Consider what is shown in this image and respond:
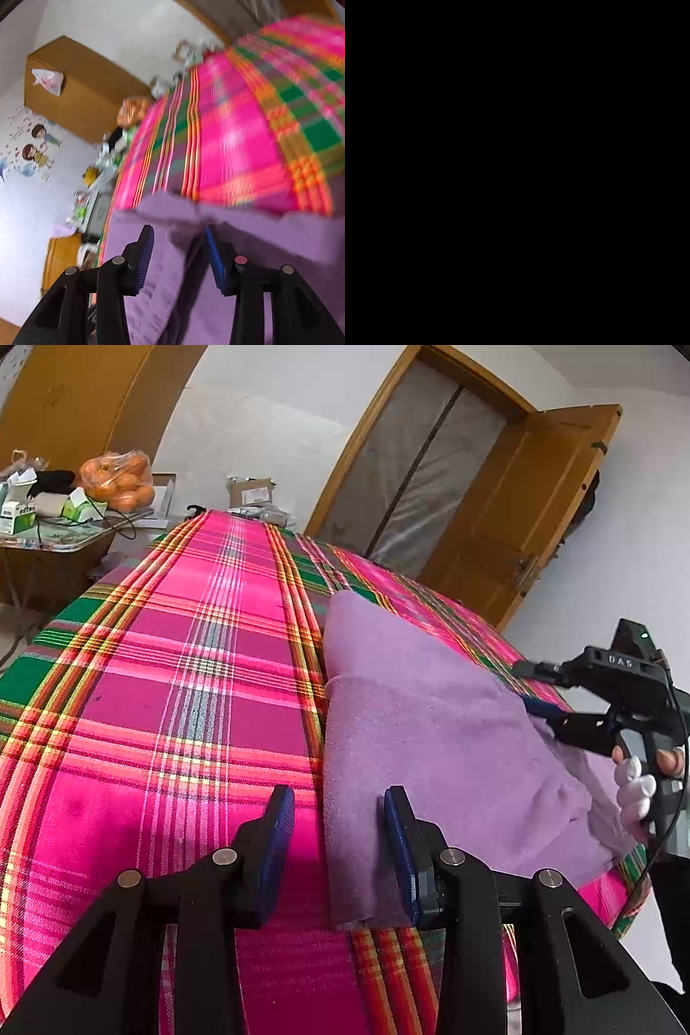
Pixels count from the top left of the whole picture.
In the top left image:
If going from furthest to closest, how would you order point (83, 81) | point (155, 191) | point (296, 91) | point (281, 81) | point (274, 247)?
point (83, 81), point (155, 191), point (281, 81), point (296, 91), point (274, 247)

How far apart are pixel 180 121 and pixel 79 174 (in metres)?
1.76

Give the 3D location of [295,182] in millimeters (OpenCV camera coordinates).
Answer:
(99, 5, 105)

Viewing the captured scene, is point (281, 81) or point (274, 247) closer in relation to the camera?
point (274, 247)

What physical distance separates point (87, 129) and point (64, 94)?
54.0 cm

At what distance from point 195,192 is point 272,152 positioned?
10.1 centimetres

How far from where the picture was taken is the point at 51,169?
147.1 centimetres

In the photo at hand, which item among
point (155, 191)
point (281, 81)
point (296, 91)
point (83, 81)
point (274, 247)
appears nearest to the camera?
point (274, 247)

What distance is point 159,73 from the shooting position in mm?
1534

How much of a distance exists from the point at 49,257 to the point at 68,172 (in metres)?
0.96

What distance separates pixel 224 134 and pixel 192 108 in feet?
0.47

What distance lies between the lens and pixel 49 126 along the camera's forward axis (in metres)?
1.55

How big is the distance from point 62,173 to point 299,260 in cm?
199.7

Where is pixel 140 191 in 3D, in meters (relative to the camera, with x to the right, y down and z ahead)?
(-0.064, 0.037, 0.316)

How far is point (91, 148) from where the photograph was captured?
1.89 metres

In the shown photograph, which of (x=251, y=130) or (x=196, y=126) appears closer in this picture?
(x=251, y=130)

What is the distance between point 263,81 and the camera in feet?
0.62

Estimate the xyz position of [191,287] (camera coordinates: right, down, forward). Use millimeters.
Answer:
(15, 95, 110)

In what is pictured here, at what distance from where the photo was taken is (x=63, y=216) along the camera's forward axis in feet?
4.58

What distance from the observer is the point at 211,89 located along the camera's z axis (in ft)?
0.98

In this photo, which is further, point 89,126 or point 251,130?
point 89,126

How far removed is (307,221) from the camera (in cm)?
7.7

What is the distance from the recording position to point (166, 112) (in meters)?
0.44
